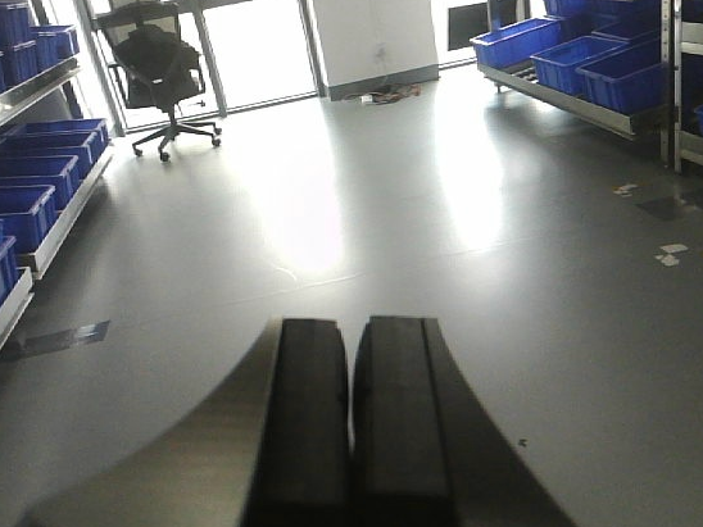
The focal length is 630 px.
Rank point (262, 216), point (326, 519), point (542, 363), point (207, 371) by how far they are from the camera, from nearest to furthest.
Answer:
point (326, 519) → point (542, 363) → point (207, 371) → point (262, 216)

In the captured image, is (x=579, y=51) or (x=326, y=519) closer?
(x=326, y=519)

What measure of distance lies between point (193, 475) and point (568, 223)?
2385mm

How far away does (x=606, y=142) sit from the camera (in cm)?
297.3

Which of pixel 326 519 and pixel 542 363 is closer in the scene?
pixel 326 519

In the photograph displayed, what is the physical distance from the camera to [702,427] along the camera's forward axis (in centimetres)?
136.4

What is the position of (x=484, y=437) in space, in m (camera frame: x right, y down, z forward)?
(0.018, 0.023, 0.088)

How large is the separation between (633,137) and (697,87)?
0.285 m

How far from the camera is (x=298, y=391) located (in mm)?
98

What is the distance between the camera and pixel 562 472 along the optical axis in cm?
132.4

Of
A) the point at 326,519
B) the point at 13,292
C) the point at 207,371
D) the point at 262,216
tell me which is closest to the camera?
the point at 326,519

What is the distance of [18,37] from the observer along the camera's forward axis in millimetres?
2537

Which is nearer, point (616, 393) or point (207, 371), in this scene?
point (616, 393)

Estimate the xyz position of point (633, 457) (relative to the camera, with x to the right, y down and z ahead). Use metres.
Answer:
(0.562, 0.385, 1.328)

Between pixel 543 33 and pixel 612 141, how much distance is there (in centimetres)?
110.3

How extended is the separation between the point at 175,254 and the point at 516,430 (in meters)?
1.696

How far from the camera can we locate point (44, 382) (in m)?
1.919

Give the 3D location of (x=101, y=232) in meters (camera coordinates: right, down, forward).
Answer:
(-1.217, -0.150, 3.064)

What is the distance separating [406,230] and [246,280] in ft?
2.147

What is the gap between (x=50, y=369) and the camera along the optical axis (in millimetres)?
1978

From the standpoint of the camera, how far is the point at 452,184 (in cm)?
287.6

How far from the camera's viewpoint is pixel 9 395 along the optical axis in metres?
1.882

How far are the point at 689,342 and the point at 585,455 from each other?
0.477 m
